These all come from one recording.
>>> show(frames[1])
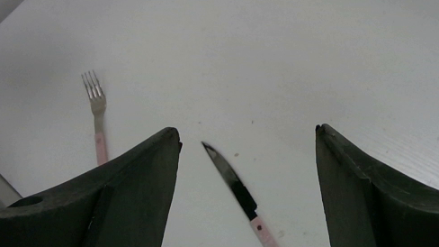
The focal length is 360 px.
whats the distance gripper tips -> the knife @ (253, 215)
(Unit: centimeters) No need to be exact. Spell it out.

Twenty-nine centimetres

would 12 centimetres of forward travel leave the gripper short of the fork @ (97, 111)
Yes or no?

Yes

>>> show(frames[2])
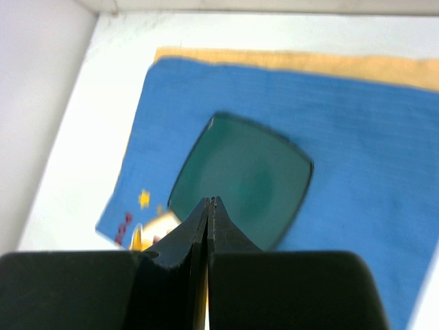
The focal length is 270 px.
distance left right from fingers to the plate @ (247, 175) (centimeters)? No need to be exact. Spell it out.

Four centimetres right

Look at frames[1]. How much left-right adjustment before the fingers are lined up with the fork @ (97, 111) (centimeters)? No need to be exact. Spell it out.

Twenty-three centimetres left

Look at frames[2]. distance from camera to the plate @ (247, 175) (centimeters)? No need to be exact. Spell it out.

Thirty-eight centimetres

